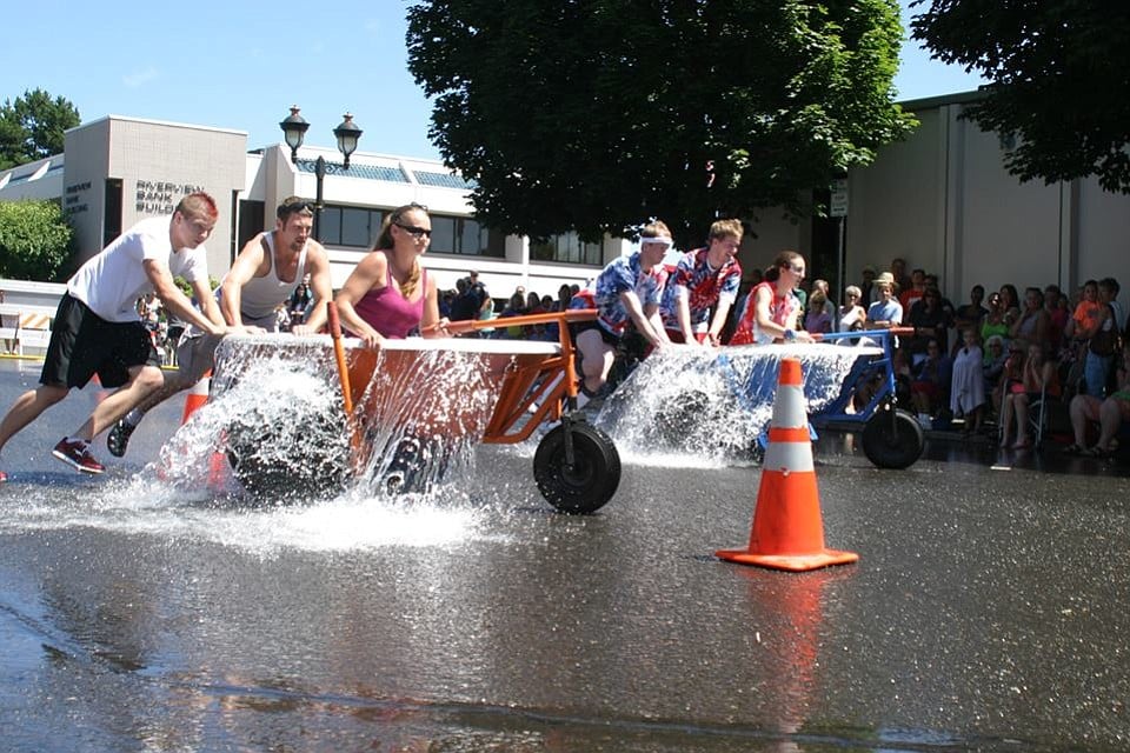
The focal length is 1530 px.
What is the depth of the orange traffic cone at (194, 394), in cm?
1024.2
